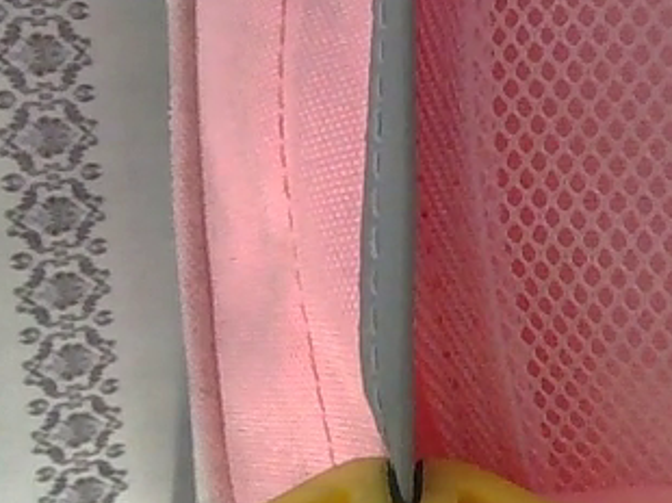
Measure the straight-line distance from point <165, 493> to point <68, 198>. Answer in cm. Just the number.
28.3
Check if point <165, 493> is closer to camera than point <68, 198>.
No
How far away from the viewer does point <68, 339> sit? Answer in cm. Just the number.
68.6
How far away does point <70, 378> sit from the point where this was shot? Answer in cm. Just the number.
69.7
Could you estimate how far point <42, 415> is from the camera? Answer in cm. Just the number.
69.2
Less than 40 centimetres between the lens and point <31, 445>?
No
